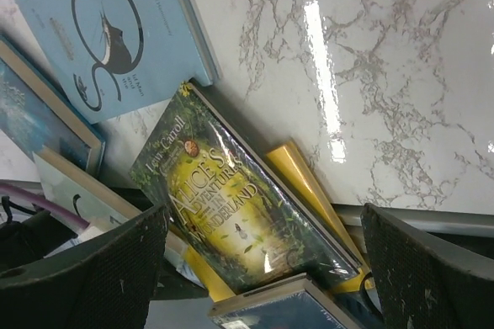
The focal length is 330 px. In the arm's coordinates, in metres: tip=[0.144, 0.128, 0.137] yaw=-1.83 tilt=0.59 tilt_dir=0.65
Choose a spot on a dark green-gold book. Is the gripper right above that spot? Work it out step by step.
Dark green-gold book: pixel (241, 219)
Where the gripper would land: (345, 114)
Gap right in the picture ≈ -0.076 m
Gap up in the picture ≈ -0.104 m
Picture right, in the arm's axes = (cos(yaw), sin(yaw)) = (cos(-1.83), sin(-1.83)) = (-0.256, -0.967)
Picture up, in the arm's axes = (-sin(yaw), cos(yaw)) = (0.967, -0.256)
Move = gap right × picture right + gap up × picture up = -0.076 × (-0.256, -0.967) + (-0.104) × (0.967, -0.256) = (-0.081, 0.100) m
Target = tip + move = (0.144, 0.128) + (-0.081, 0.100) = (0.063, 0.228) m
Length of the move = √((-0.081)² + 0.100²) = 0.129 m
Lined up (within 0.02 m)? 0.129 ≥ 0.02, so no
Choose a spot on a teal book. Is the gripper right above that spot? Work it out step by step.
Teal book: pixel (38, 119)
Where the gripper would land: (345, 114)
Gap right in the picture ≈ -0.362 m
Gap up in the picture ≈ -0.057 m
Picture right, in the arm's axes = (cos(yaw), sin(yaw)) = (cos(-1.83), sin(-1.83)) = (-0.256, -0.967)
Picture up, in the arm's axes = (-sin(yaw), cos(yaw)) = (0.967, -0.256)
Move = gap right × picture right + gap up × picture up = -0.362 × (-0.256, -0.967) + (-0.057) × (0.967, -0.256) = (0.038, 0.365) m
Target = tip + move = (0.144, 0.128) + (0.038, 0.365) = (0.182, 0.493) m
Length of the move = √(0.038² + 0.365²) = 0.367 m
Lined up (within 0.02 m)? 0.367 ≥ 0.02, so no
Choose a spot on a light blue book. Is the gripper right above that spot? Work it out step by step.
Light blue book: pixel (114, 25)
Where the gripper would land: (345, 114)
Gap right in the picture ≈ -0.216 m
Gap up in the picture ≈ 0.054 m
Picture right, in the arm's axes = (cos(yaw), sin(yaw)) = (cos(-1.83), sin(-1.83)) = (-0.256, -0.967)
Picture up, in the arm's axes = (-sin(yaw), cos(yaw)) = (0.967, -0.256)
Move = gap right × picture right + gap up × picture up = -0.216 × (-0.256, -0.967) + 0.054 × (0.967, -0.256) = (0.108, 0.195) m
Target = tip + move = (0.144, 0.128) + (0.108, 0.195) = (0.252, 0.323) m
Length of the move = √(0.108² + 0.195²) = 0.223 m
Lined up (within 0.02 m)? 0.223 ≥ 0.02, so no
